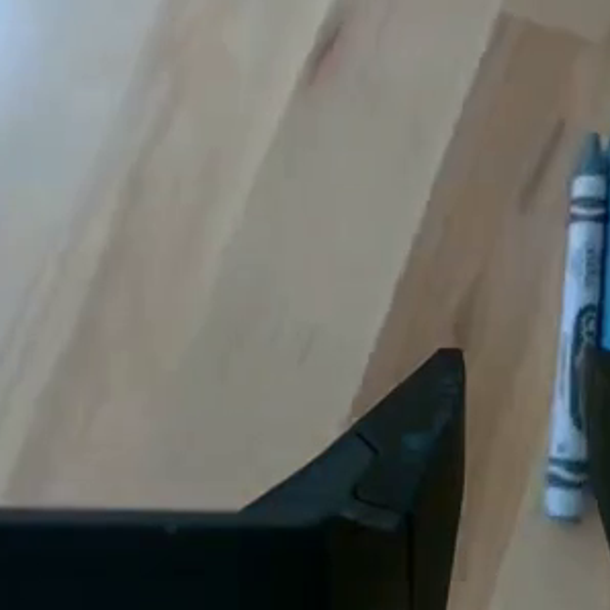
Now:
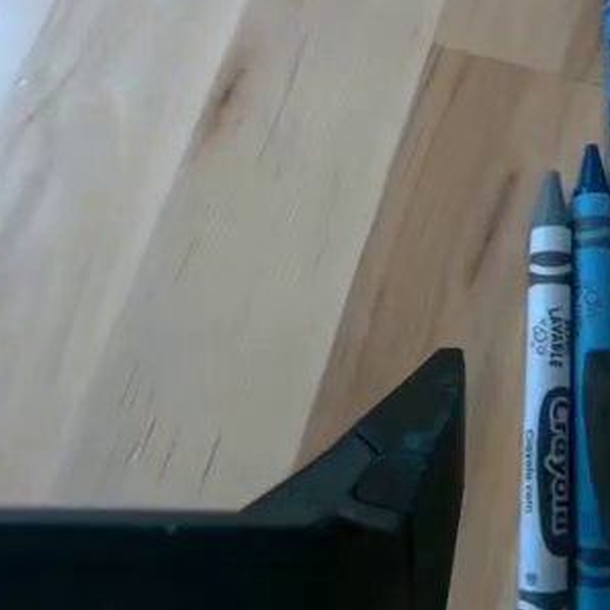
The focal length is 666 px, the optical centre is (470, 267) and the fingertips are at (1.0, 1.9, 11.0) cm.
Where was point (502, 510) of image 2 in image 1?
[537, 399]
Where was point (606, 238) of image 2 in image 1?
out of view
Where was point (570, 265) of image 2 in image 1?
[603, 206]
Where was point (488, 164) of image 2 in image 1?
[542, 113]
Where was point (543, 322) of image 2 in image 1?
[580, 252]
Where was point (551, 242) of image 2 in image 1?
[589, 189]
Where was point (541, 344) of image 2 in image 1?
[577, 270]
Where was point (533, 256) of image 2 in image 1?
[574, 200]
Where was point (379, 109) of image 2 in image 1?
[453, 65]
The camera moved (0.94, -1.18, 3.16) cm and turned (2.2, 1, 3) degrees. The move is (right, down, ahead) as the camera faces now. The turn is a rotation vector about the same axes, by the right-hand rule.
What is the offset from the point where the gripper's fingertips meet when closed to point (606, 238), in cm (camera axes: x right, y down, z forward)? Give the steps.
Same point in image 1: out of view, so can't triangulate
Depth ≈ 13.0 cm
Right of the camera = (x - centre x) * depth / focal length = (606 - 470) * 13.0 / 666 = 2.7 cm
Down from the camera = (y - centre y) * depth / focal length = (238 - 267) * 13.0 / 666 = -0.6 cm
From the fingertips = (right, down, depth) - fingertips = (2.7, -0.6, 13.0) - (1.0, 1.9, 11.0) = (1.7, -2.5, 2.0) cm
If I closed now, would that point be between the fingertips? no
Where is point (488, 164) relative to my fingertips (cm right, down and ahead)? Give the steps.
Same point in image 1: (542, 113)
Lens distortion: small
With the camera's turn undone = (542, 113) rotated by (-2.2, -1, -3) degrees = (522, 137)
Shift in x = 522 - 488 = 34 px
Pixels from centre = 522 - 470 = 52 px
Depth = (focal length * move right - pixels from centre * move ahead) / shift = (666 * 0.94 - 52 * 3.16) / 34 = (626.04 - 164.32) / 34 = 461.72 / 34 = 13.6 cm
Right of the camera = (x - centre x) * depth / focal length = (488 - 470) * 13.6 / 666 = 0.4 cm
Down from the camera = (y - centre y) * depth / focal length = (164 - 267) * 13.6 / 666 = -2.1 cm
From the fingertips = (right, down, depth) - fingertips = (0.4, -2.1, 13.6) - (1.0, 1.9, 11.0) = (-0.6, -4.0, 2.6) cm
If I closed now, would that point be between the fingertips? no
